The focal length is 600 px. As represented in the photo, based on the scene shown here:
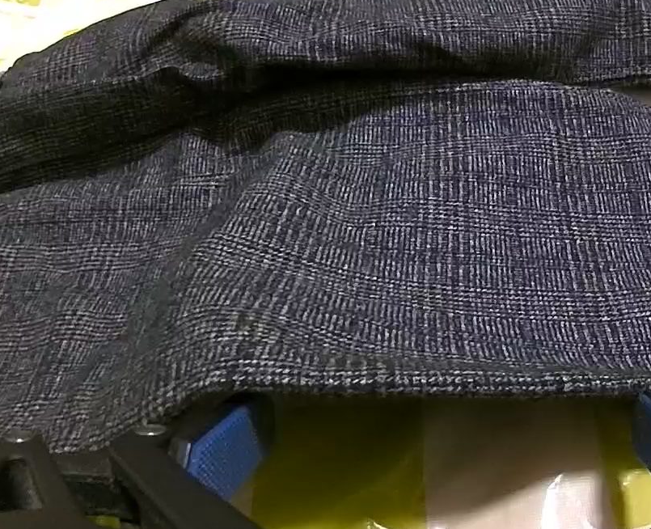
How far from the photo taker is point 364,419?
0.660 feet

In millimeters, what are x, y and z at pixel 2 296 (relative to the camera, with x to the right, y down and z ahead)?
(-140, 14, 231)

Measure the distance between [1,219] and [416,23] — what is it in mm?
211

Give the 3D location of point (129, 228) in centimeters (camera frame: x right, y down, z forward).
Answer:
(-8.3, -1.4, 24.4)

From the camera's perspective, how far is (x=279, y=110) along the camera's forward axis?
264 mm

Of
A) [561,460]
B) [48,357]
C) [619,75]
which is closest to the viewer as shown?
[561,460]

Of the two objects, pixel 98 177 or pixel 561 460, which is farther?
pixel 98 177

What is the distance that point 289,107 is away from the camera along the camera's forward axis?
264 millimetres

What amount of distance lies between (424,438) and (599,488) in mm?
60

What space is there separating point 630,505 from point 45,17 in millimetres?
561

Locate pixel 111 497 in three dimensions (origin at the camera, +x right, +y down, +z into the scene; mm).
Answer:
(-38, 39, 93)

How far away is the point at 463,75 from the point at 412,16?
0.123 ft

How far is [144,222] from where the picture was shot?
9.64 inches

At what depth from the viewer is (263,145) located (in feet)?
0.86

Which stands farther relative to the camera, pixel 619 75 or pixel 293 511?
pixel 619 75

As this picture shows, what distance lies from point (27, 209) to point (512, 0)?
25.5 cm

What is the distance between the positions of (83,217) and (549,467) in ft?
0.69

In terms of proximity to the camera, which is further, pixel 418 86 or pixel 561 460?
pixel 418 86

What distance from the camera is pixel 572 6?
275mm

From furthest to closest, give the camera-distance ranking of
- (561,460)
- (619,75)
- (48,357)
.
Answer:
(619,75)
(48,357)
(561,460)

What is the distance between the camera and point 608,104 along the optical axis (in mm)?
237

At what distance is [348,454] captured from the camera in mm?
194

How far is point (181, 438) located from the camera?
10.5 cm
